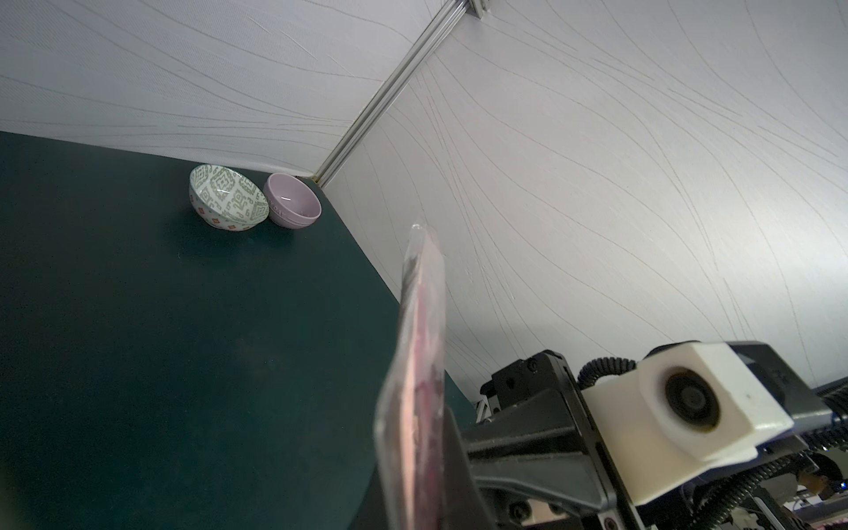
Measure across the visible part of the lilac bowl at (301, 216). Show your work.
Actual size ~ 11.6 cm
Edge pixels: (287, 174), (298, 228)
Apparent size = sqrt((298 - 287)**2 + (228 - 174)**2) = 55 px
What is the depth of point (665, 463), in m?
0.13
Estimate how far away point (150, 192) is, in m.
0.43
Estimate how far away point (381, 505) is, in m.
0.06
